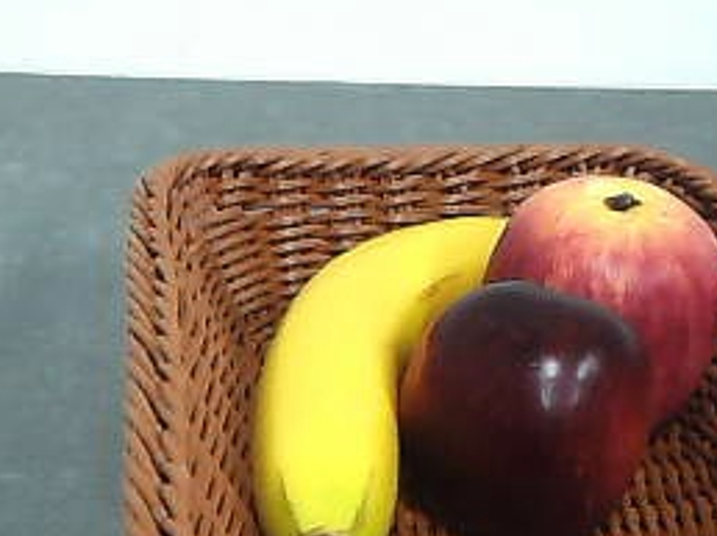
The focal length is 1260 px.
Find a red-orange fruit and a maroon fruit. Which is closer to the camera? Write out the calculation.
Red-orange fruit: pixel (623, 259), depth: about 33.7 cm
Maroon fruit: pixel (532, 406), depth: about 29.9 cm
Depths: 29.9 < 33.7
Closer: maroon fruit
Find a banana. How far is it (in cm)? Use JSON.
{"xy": [337, 401], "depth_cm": 31.5}
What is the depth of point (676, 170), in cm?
42.1
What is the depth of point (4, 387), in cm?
41.2
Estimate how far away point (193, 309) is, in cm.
34.9
